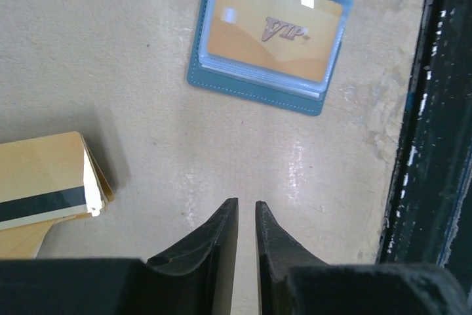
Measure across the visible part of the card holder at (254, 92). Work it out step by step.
Actual span ≈ 10.0 cm
Opposite edges: (197, 24), (337, 59)
Apparent span = √((337 − 197)² + (59 − 24)²) = 144 px
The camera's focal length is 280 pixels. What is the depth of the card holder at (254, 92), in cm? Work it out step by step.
Depth = focal length × actual span ÷ apparent span = 280 × 10.0 ÷ 144 = 19.4 cm
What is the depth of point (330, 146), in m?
0.24
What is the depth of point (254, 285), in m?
0.26
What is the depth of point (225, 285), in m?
0.09
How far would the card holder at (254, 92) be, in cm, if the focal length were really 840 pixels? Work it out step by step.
Depth = focal length × actual span ÷ apparent span = 840 × 10.0 ÷ 144 = 58.3 cm
